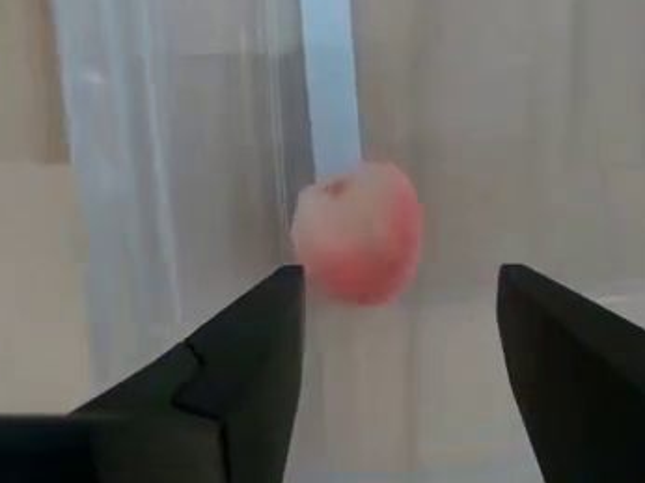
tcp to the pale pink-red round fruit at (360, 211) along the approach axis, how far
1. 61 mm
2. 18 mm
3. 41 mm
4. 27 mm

3. 41 mm

